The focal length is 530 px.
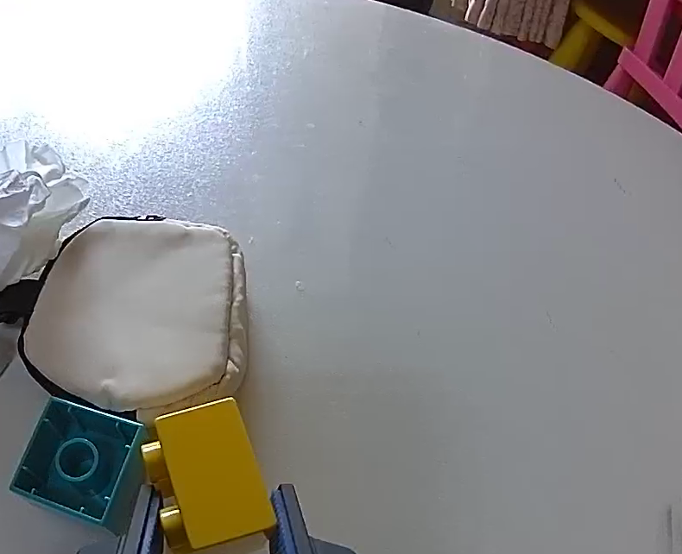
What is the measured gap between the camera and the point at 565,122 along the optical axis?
12.59 inches

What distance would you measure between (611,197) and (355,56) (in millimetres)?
176

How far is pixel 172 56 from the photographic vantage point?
303 mm

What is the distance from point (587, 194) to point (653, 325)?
0.273 feet

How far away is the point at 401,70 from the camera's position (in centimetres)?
32.2

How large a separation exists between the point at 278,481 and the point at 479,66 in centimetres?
31.0

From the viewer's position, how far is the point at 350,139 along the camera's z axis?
0.266 meters

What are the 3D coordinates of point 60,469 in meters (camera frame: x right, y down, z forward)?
(-0.077, 0.052, 0.125)

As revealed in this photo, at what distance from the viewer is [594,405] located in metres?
0.192

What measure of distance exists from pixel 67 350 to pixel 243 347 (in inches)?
2.29

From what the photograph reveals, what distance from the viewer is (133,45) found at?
0.311m

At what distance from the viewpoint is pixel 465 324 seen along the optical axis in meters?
0.204

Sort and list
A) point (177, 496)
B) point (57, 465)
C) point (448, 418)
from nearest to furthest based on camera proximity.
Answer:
point (177, 496)
point (57, 465)
point (448, 418)

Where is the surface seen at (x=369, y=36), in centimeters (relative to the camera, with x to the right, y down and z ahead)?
(2.8, -16.8, 34.7)

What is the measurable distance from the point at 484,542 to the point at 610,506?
0.187 feet

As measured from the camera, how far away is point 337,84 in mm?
299

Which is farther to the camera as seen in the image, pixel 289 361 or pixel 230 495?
pixel 289 361

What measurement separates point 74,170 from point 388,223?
148mm

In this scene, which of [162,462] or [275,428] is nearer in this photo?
[162,462]

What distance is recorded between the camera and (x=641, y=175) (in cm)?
30.4

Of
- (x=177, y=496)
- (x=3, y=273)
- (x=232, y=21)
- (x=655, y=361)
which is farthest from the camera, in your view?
(x=232, y=21)

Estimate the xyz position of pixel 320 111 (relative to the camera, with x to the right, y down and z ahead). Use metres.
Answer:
(-0.008, -0.089, 0.278)

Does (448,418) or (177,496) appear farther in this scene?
(448,418)
